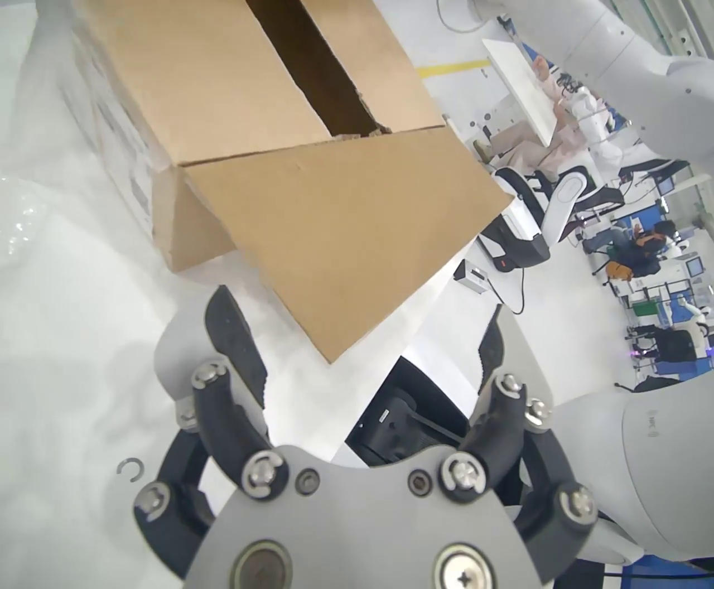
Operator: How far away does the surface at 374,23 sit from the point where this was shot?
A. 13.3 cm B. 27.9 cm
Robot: B
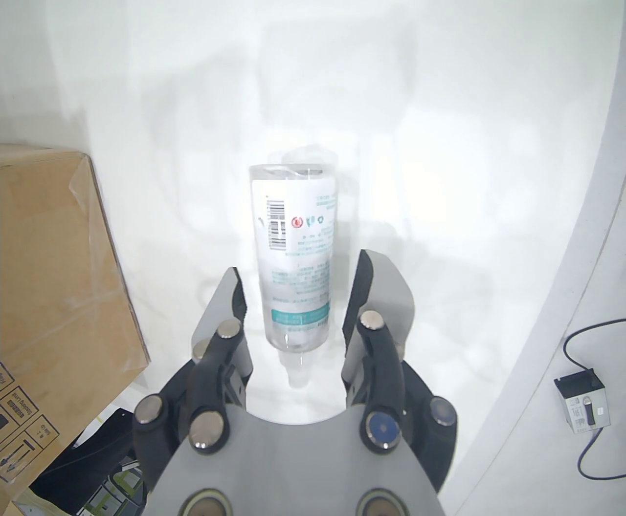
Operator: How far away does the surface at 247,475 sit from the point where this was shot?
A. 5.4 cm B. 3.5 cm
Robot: A
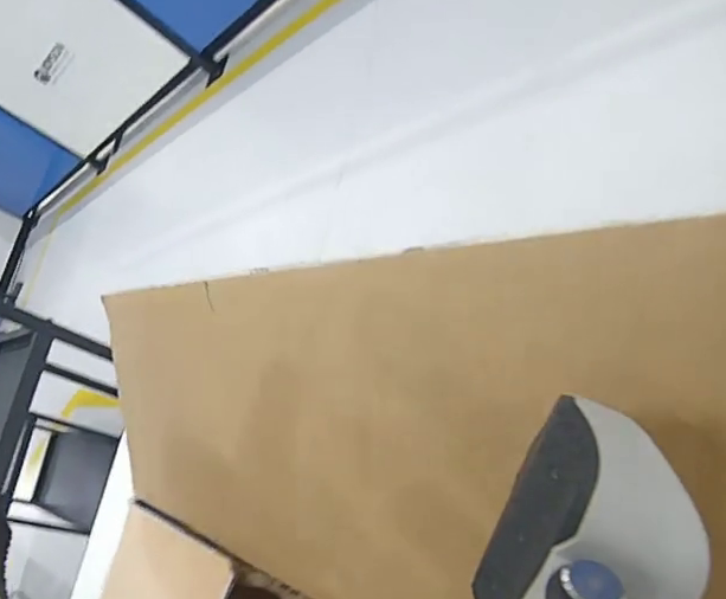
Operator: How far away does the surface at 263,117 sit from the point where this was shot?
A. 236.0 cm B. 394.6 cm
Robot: A
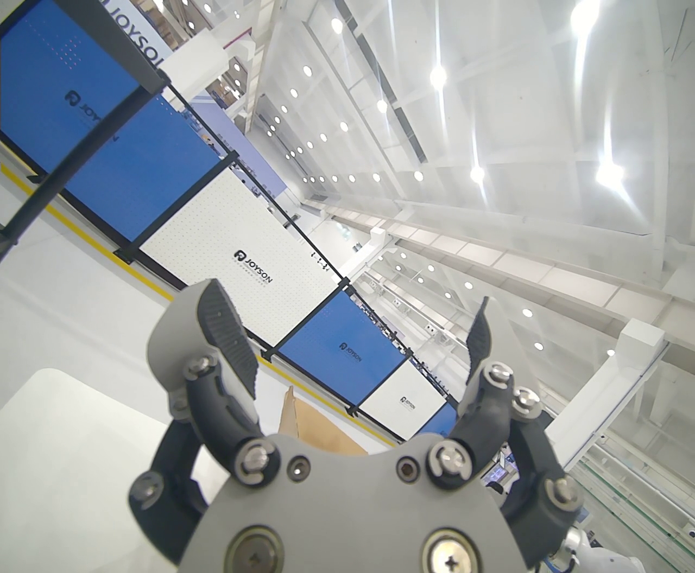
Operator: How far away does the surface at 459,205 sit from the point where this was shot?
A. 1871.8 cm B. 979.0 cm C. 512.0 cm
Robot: B
